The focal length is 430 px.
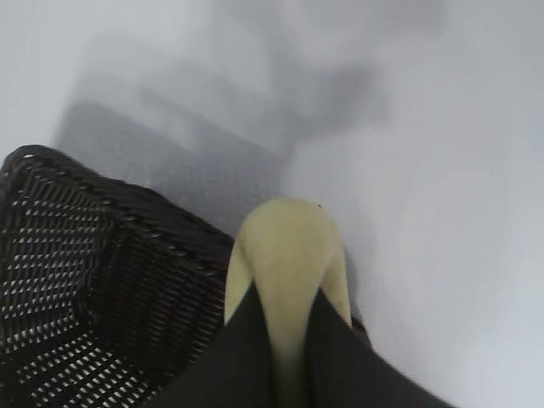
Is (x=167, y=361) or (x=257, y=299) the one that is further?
(x=167, y=361)

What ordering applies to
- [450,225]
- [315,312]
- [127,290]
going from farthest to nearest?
[127,290]
[450,225]
[315,312]

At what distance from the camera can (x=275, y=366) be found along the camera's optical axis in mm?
88

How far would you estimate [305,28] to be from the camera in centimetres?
32.6

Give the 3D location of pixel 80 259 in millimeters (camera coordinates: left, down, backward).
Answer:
(154, 52, -349)

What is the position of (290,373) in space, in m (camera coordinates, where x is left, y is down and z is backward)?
(-0.003, 0.036, -0.088)

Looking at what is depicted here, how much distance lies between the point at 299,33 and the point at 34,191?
0.715 feet

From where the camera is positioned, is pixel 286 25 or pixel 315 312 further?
pixel 286 25

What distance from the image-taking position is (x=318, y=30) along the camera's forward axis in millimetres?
323

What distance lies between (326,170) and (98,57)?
224 millimetres

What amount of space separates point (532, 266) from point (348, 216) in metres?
0.12

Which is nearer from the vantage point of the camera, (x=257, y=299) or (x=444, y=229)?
(x=257, y=299)

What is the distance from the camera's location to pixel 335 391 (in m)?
0.07

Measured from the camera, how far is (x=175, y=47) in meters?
0.36

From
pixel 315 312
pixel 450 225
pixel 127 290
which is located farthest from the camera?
pixel 127 290

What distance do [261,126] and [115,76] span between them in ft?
0.46

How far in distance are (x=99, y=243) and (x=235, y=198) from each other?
118mm

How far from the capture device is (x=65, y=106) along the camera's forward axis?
0.39 metres

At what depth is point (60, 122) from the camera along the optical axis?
15.17 inches

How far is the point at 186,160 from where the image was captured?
348 mm

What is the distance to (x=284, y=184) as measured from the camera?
1.062 feet

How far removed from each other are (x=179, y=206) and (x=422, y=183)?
184mm

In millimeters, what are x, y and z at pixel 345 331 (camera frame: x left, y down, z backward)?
(-14, 27, -87)
